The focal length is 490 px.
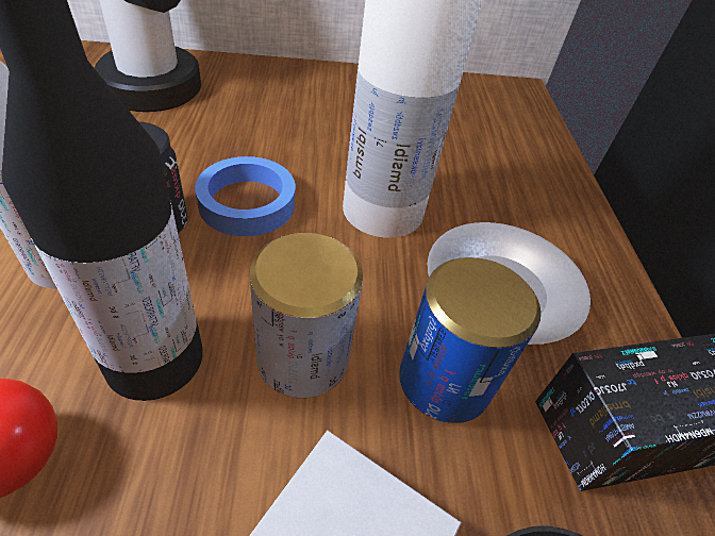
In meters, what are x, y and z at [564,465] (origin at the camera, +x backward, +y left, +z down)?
(-0.365, -0.149, 0.143)

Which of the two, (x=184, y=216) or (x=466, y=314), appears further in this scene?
(x=184, y=216)

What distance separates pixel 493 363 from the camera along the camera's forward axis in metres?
0.312

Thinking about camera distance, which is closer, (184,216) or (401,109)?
(401,109)

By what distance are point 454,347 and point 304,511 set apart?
135 millimetres

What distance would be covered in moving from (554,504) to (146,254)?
1.026ft

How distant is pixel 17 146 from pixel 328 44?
61.5 centimetres

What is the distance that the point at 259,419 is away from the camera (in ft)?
1.184

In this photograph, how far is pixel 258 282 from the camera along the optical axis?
0.307m

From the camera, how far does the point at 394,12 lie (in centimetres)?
35.5

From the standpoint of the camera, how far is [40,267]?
15.72 inches

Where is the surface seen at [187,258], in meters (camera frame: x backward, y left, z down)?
(-0.460, 0.160, -0.008)

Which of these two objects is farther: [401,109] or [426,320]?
[401,109]

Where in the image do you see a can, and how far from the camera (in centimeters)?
[304, 312], 29.7 centimeters

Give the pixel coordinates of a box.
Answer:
(663,408)

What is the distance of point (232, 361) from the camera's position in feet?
1.284

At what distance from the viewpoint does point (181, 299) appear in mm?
319

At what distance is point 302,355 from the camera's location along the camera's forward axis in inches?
12.94

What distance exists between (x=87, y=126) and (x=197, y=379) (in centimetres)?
22.0
